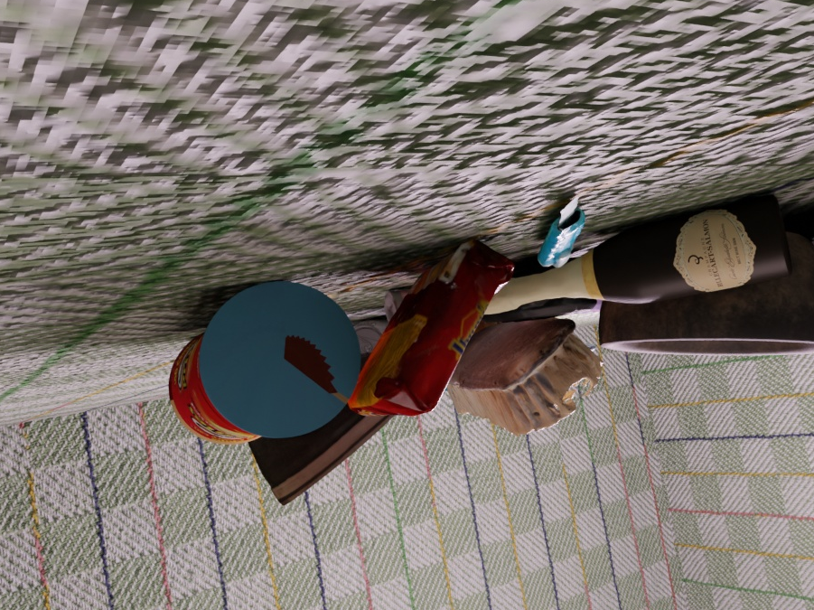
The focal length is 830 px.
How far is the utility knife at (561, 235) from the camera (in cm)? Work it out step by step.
Edges: (577, 195), (545, 267)
Real size across the line of sight ≈ 3.8 cm
Size in pixels = √((577 - 545)² + (267 - 195)²) = 79 px
Distance from the camera = focal length · real size / size in pixels = 830 · 3.8 / 79 = 39.9 cm
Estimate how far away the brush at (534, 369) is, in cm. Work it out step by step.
Edges: (450, 378), (599, 378)
Real size across the line of sight ≈ 12.1 cm
Size in pixels = 599 - 450 = 149 px
Distance from the camera = focal length · real size / size in pixels = 830 · 12.1 / 149 = 67.4 cm
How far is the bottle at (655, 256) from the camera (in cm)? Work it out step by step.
Edges: (488, 306), (787, 233)
Real size across the line of sight ≈ 17.8 cm
Size in pixels = √((787 - 488)² + (306 - 233)²) = 308 px
Distance from the camera = focal length · real size / size in pixels = 830 · 17.8 / 308 = 48.0 cm
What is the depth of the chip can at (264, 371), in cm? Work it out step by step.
Edges: (172, 366), (361, 366)
Real size across the line of sight ≈ 11.8 cm
Size in pixels = 361 - 172 = 189 px
Distance from the camera = focal length · real size / size in pixels = 830 · 11.8 / 189 = 51.8 cm
